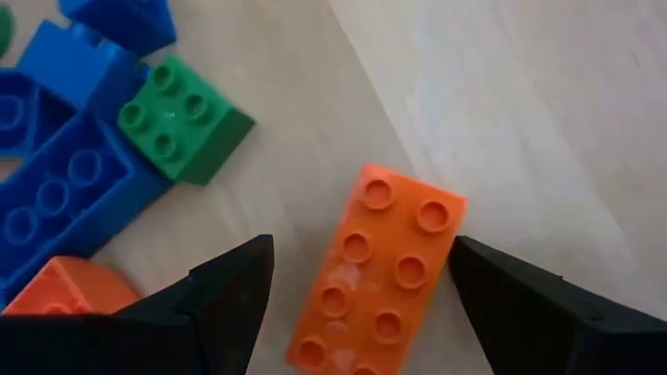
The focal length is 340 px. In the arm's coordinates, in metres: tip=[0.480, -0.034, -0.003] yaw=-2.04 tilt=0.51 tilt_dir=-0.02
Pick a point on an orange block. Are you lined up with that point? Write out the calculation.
Orange block: pixel (75, 286)
Spot straight below the gripper: (367, 246)
Error right in the image ≈ -0.086 m
Error up in the image ≈ -0.012 m
Image right, in the arm's axes = (cos(yaw), sin(yaw)) = (cos(-2.04), sin(-2.04)) = (-0.452, -0.892)
Image up, in the arm's axes = (-sin(yaw), cos(yaw)) = (0.892, -0.452)
Move = error right × image right + error up × image up = -0.086 × (-0.452, -0.892) + (-0.012) × (0.892, -0.452) = (0.028, 0.082) m
Target = tip + move = (0.480, -0.034) + (0.028, 0.082) = (0.508, 0.048) m
Distance to move = √(0.028² + 0.082²) = 0.087 m
Lined up (within 0.02 m)? 0.087 ≥ 0.02, so no
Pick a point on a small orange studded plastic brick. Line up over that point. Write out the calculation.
Small orange studded plastic brick: pixel (373, 286)
Spot straight below the gripper: (367, 246)
Error right in the image ≈ 0.005 m
Error up in the image ≈ -0.008 m
Image right, in the arm's axes = (cos(yaw), sin(yaw)) = (cos(-2.04), sin(-2.04)) = (-0.452, -0.892)
Image up, in the arm's axes = (-sin(yaw), cos(yaw)) = (0.892, -0.452)
Move = error right × image right + error up × image up = 0.005 × (-0.452, -0.892) + (-0.008) × (0.892, -0.452) = (-0.009, -0.001) m
Target = tip + move = (0.480, -0.034) + (-0.009, -0.001) = (0.471, -0.035) m
Distance to move = √((-0.009)² + (-0.001)²) = 0.009 m
Lined up already (within 0.02 m)? 0.009 < 0.02, so yes
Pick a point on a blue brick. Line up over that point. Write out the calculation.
Blue brick: pixel (91, 72)
Spot straight below the gripper: (367, 246)
Error right in the image ≈ -0.079 m
Error up in the image ≈ 0.053 m
Image right, in the arm's axes = (cos(yaw), sin(yaw)) = (cos(-2.04), sin(-2.04)) = (-0.452, -0.892)
Image up, in the arm's axes = (-sin(yaw), cos(yaw)) = (0.892, -0.452)
Move = error right × image right + error up × image up = -0.079 × (-0.452, -0.892) + 0.053 × (0.892, -0.452) = (0.083, 0.047) m
Target = tip + move = (0.480, -0.034) + (0.083, 0.047) = (0.563, 0.013) m
Distance to move = √(0.083² + 0.047²) = 0.095 m
Lined up already (within 0.02 m)? 0.095 ≥ 0.02, so no
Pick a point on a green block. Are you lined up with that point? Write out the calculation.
Green block: pixel (181, 124)
Spot straight below the gripper: (367, 246)
Error right in the image ≈ -0.055 m
Error up in the image ≈ 0.038 m
Image right, in the arm's axes = (cos(yaw), sin(yaw)) = (cos(-2.04), sin(-2.04)) = (-0.452, -0.892)
Image up, in the arm's axes = (-sin(yaw), cos(yaw)) = (0.892, -0.452)
Move = error right × image right + error up × image up = -0.055 × (-0.452, -0.892) + 0.038 × (0.892, -0.452) = (0.059, 0.032) m
Target = tip + move = (0.480, -0.034) + (0.059, 0.032) = (0.539, -0.002) m
Distance to move = √(0.059² + 0.032²) = 0.067 m
Lined up (within 0.02 m)? 0.067 ≥ 0.02, so no
